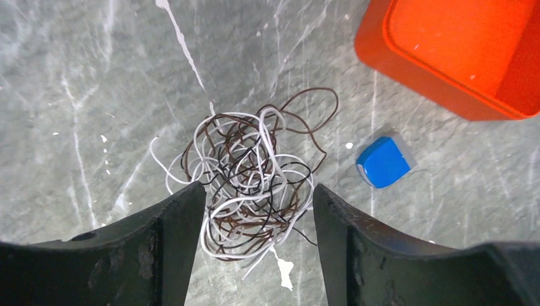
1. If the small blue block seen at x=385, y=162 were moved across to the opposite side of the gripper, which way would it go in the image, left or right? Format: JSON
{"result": "left"}
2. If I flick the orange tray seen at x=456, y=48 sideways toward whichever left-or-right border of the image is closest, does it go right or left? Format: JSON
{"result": "right"}
